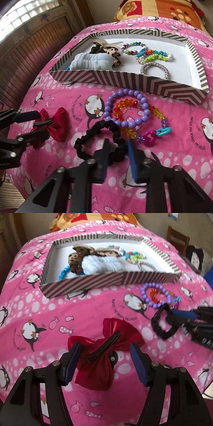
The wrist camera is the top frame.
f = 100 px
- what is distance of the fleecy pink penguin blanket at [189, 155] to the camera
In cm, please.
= 8
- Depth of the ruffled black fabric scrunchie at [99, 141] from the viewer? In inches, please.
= 5
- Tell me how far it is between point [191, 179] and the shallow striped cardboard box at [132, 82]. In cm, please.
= 14
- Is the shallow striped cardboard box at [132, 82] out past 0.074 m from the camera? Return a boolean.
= True
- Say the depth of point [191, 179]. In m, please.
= 0.04
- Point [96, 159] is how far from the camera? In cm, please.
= 8
